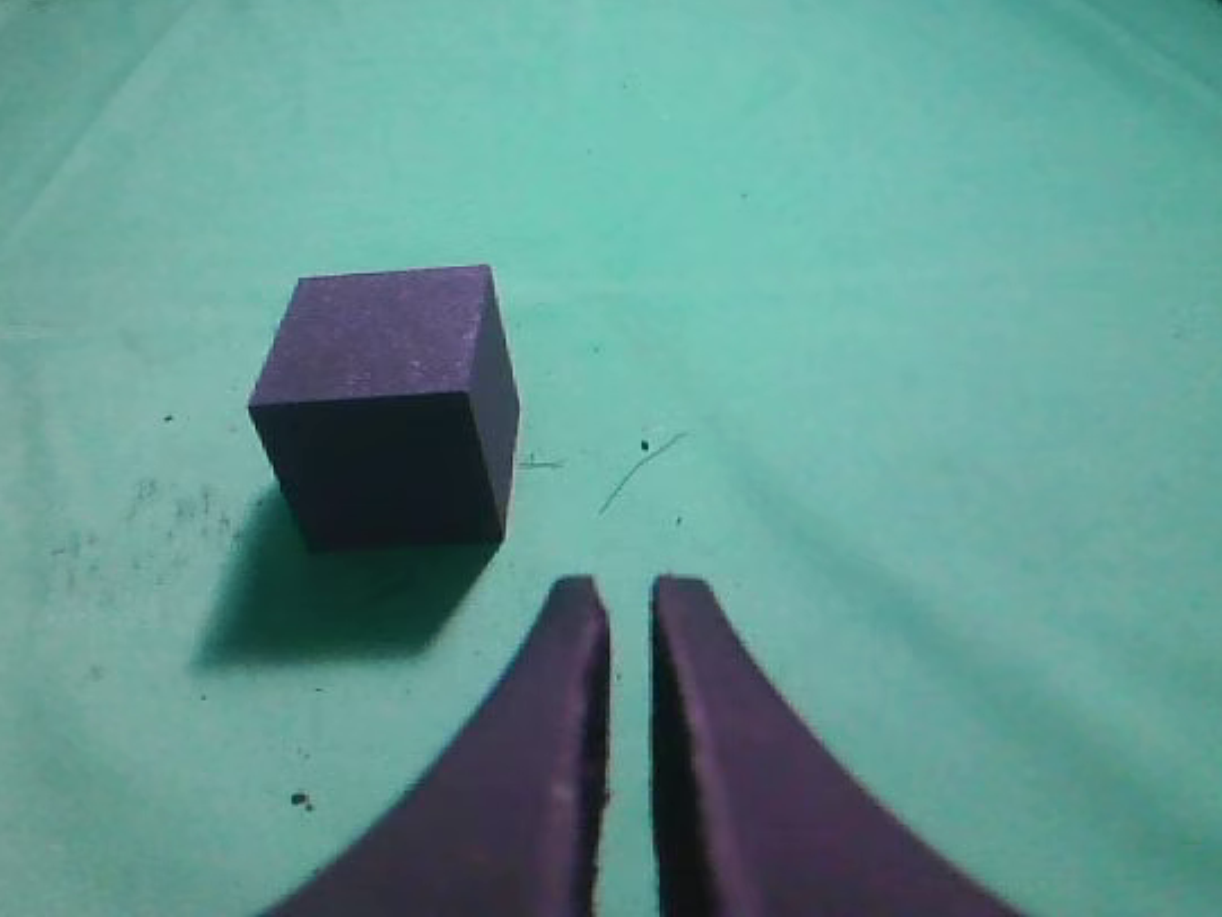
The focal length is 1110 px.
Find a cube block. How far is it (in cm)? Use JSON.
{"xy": [387, 407], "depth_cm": 27.7}
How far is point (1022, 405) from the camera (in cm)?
33.1
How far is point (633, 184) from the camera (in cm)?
45.5
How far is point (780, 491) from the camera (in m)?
0.31
